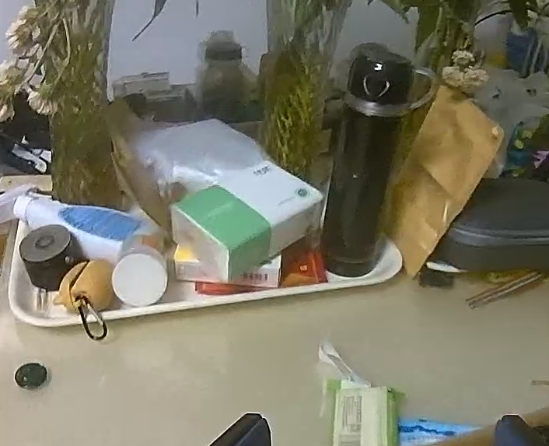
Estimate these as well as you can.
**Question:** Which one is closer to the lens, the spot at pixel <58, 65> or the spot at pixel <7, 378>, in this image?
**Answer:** Closer: the spot at pixel <7, 378>

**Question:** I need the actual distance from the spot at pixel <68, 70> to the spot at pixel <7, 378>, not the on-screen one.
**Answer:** It's about 32.2 cm.

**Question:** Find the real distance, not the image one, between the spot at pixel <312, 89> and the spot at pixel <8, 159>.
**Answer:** It comes to 48.5 cm.

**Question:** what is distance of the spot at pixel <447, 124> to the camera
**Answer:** The depth is 64.0 cm.

